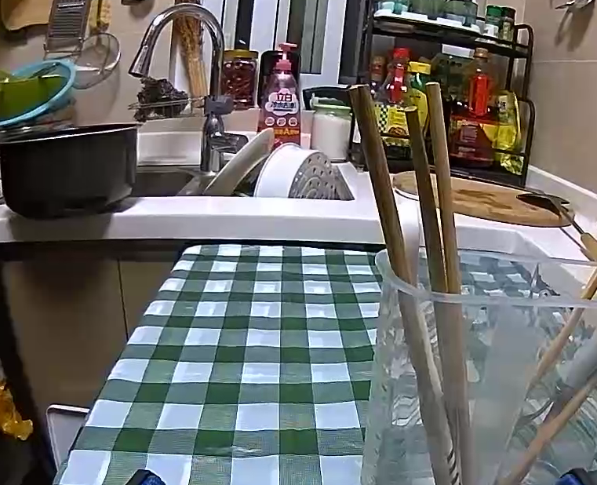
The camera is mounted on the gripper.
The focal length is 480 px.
For my depth test, please say which of the point at (243, 95) and the point at (50, 194) is the farther object. -> the point at (243, 95)
Camera-wise, the point at (561, 255) or the point at (313, 187), which is closer? -> the point at (561, 255)
Determine whether the point at (120, 431) is located at a distance greater than 200 millimetres from the camera. (Y/N) -> Y
Give me the depth of the point at (149, 330). In mm, please. Write numbers in words. -> four hundred fifty-one millimetres
How far away does the point at (526, 428) sit from the point where this was shot? In mm, please. Write numbers in words. -> two hundred eighteen millimetres
